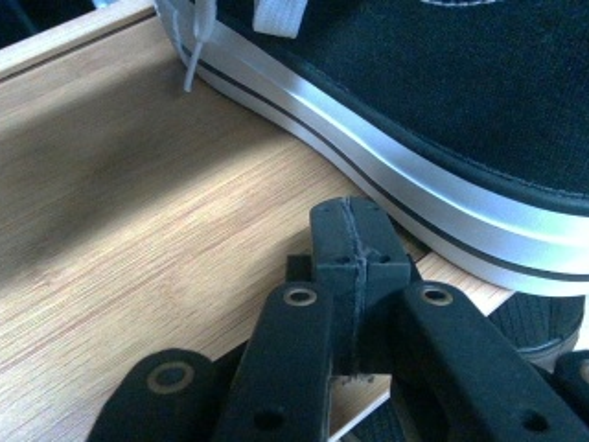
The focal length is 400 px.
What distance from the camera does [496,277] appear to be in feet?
0.327

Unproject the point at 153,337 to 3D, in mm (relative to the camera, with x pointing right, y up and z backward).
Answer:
(-37, -31, -107)

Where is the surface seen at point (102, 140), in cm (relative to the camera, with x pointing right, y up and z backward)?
(-7.2, 3.0, -15.3)

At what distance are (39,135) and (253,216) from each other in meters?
0.099

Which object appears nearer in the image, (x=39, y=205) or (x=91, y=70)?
(x=39, y=205)

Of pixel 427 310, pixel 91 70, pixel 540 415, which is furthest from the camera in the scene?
pixel 91 70

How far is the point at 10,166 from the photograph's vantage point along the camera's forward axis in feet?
0.499

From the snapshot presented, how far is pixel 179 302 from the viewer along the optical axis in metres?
0.112

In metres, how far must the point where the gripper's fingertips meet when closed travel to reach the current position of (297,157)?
0.038

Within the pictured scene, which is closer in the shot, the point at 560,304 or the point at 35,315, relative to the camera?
the point at 35,315

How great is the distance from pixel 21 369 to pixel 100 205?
5.3cm

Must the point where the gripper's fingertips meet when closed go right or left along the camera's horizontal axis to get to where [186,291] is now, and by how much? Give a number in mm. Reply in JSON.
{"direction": "left", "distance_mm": 43}

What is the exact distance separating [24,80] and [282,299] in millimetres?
180

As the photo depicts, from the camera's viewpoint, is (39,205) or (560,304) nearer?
(39,205)

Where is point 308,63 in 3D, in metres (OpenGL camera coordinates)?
(0.004, 0.044, -0.111)

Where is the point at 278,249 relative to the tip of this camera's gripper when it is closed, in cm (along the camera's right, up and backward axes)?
(-1.8, -0.1, -0.3)

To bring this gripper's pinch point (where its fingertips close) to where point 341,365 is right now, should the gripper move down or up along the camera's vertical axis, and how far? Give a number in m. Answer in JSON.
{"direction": "down", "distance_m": 0.022}

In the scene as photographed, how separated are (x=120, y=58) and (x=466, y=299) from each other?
0.587 feet

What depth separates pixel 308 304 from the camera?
2.70 inches

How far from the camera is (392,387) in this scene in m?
0.076

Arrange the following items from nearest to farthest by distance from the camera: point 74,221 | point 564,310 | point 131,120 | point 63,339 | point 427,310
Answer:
point 427,310 → point 63,339 → point 74,221 → point 131,120 → point 564,310

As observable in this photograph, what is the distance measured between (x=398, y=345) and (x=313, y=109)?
70 mm

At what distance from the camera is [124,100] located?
164mm

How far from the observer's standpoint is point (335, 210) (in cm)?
9.5

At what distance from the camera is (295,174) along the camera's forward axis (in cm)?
13.1

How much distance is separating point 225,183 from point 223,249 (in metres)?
0.025

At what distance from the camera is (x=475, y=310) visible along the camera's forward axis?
0.216ft
